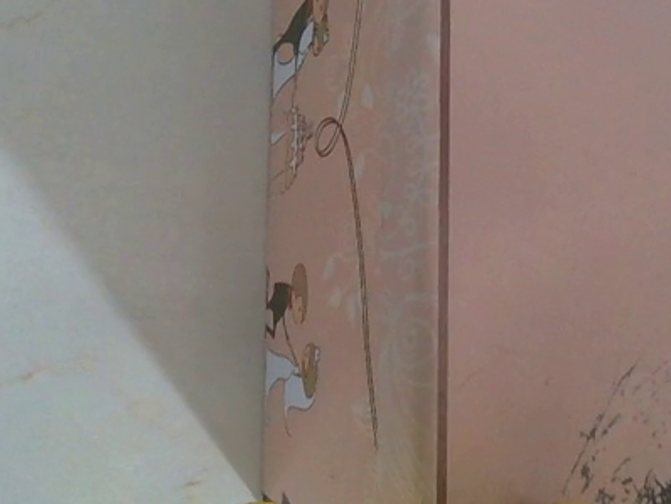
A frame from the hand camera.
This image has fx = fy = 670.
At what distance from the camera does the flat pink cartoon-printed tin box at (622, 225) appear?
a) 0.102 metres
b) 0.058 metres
a
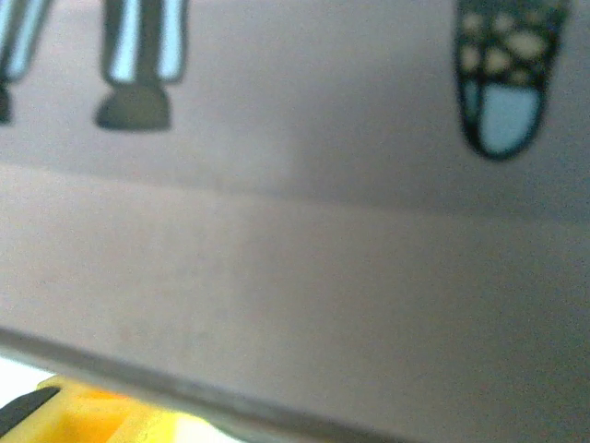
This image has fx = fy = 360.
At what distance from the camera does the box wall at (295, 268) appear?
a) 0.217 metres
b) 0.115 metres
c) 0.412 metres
b
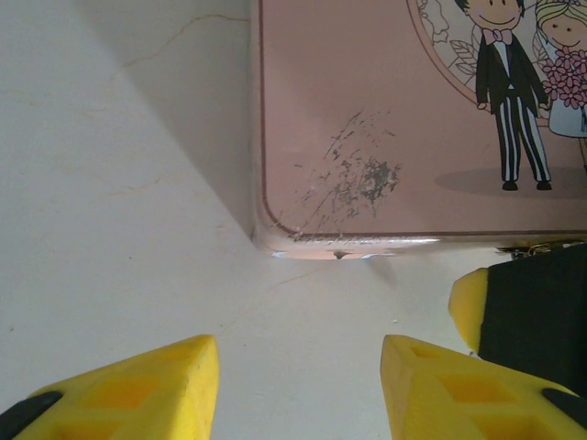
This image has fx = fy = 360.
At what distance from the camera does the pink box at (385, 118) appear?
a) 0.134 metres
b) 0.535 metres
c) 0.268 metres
a
